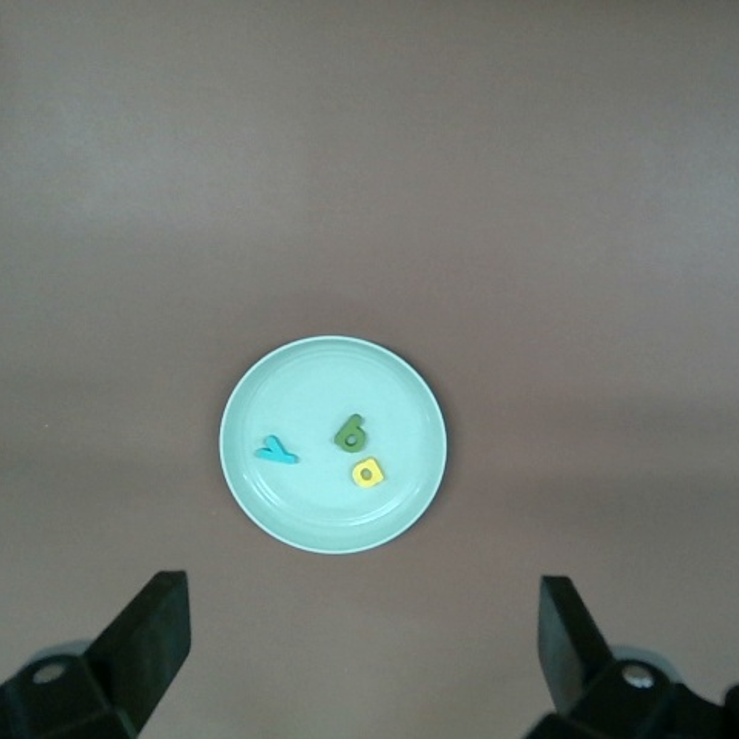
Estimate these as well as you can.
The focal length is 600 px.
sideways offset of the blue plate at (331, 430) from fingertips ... Left by 55 millimeters
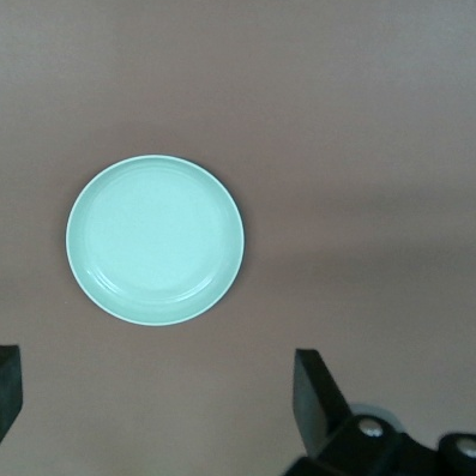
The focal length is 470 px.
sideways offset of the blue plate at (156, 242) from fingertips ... Left by 27 millimeters
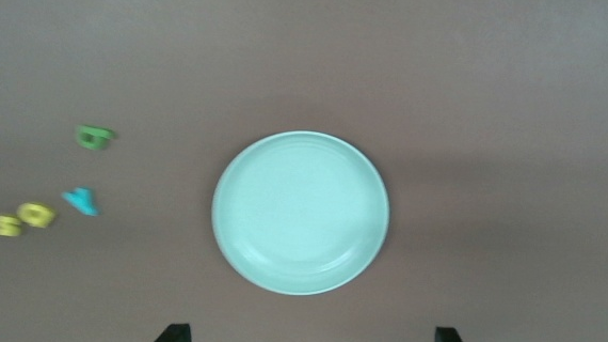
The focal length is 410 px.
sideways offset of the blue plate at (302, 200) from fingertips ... Left by 35 millimeters
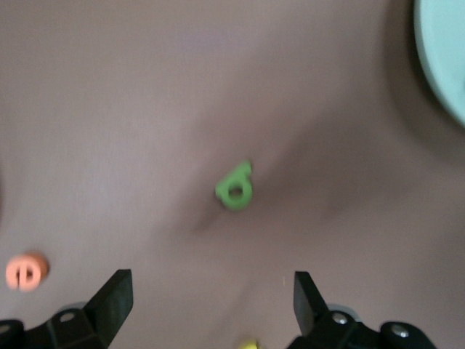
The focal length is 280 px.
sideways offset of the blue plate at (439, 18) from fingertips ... Right by 155 millimeters
